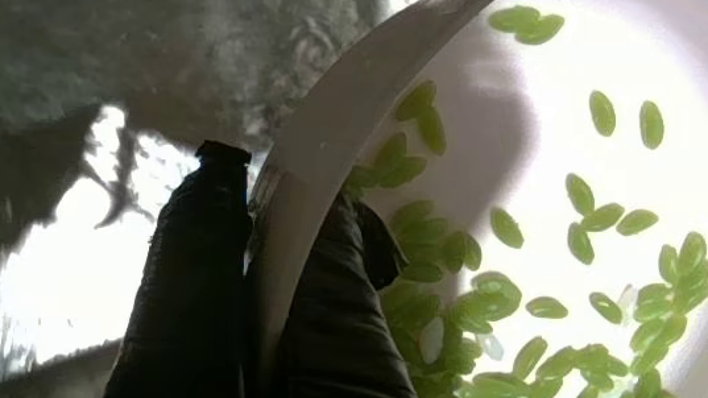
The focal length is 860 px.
How far is point column 144, row 23 from where the picture was taken? Measure in cm. Digits only.
35.9

Report the depth value at point column 19, row 316. Measure in cm. Digits only.
36.9

How far is it from point column 118, row 32 over to point column 19, row 316? Measure in cm. Digits only.
13.5

What's the 3D distance point column 144, row 23 to point column 102, row 103? Measure in cm. Digits only.
3.8

